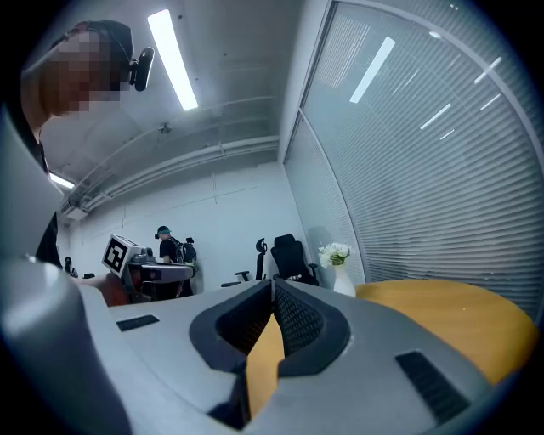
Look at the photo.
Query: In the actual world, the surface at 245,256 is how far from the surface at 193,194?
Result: 1.59 meters.
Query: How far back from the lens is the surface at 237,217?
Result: 2.24 meters.
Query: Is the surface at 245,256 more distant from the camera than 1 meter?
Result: Yep.
